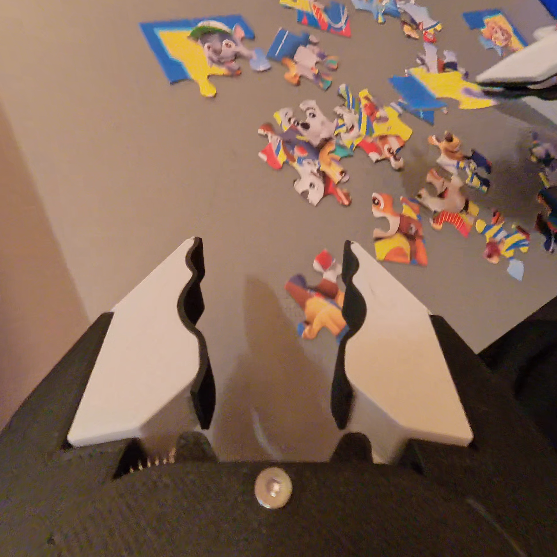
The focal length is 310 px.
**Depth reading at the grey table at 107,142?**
200 mm

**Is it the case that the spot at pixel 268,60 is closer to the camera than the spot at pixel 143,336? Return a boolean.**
false

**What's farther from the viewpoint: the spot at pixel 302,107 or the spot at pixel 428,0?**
the spot at pixel 428,0

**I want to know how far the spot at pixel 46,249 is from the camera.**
172 mm

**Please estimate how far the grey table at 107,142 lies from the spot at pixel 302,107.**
153 mm

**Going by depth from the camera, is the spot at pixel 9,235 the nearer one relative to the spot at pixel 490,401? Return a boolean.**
false

